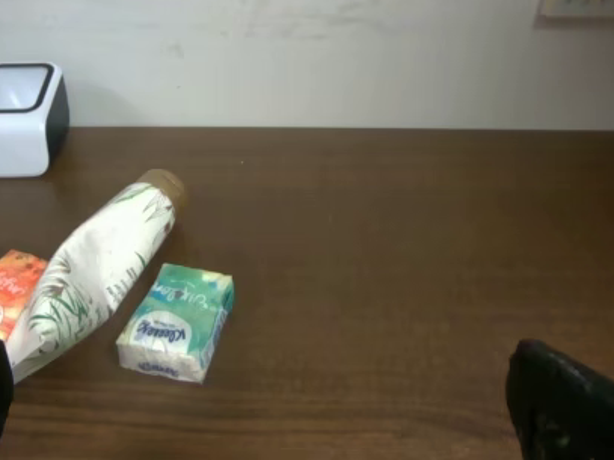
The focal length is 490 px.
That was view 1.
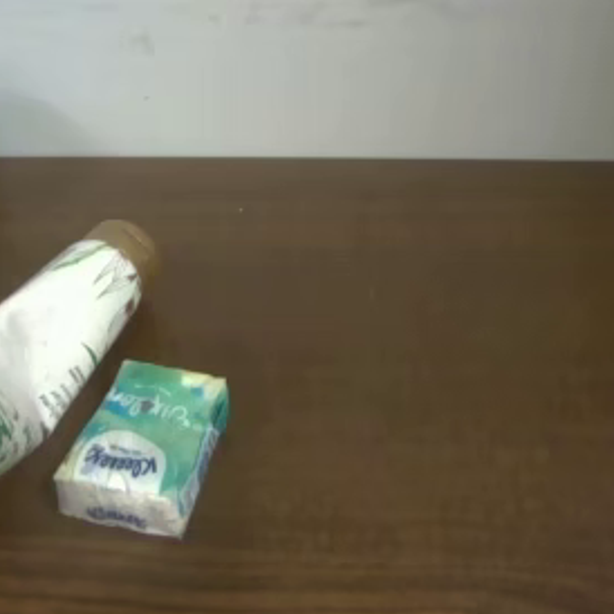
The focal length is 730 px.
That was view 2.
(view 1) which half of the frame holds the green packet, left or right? Left.
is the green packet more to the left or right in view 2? Left.
